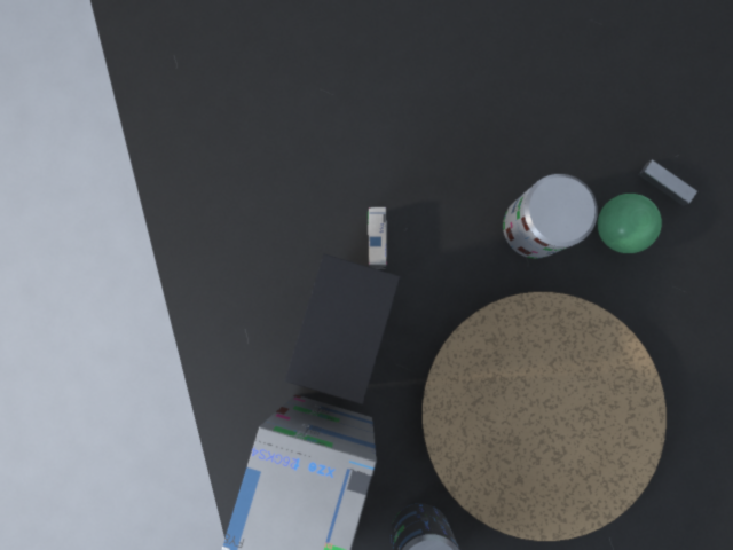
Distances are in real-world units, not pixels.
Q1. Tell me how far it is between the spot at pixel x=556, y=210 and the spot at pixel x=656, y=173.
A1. approximately 18.3 cm

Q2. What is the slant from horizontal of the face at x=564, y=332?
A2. approximately 28 degrees

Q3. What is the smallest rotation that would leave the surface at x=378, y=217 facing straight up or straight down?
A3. approximately 0 degrees

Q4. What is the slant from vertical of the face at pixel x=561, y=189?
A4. approximately 90 degrees

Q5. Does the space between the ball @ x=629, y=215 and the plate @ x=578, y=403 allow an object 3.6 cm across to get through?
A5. yes

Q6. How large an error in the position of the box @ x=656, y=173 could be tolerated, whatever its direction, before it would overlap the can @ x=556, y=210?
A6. approximately 10.2 cm

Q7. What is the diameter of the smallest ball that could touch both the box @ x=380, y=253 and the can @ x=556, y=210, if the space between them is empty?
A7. approximately 13.7 cm

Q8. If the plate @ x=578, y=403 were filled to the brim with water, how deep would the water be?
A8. approximately 2.6 cm

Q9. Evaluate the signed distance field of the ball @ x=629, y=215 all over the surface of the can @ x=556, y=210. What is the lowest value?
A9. approximately 2.8 cm

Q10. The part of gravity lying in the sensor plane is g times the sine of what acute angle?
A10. approximately 5 degrees

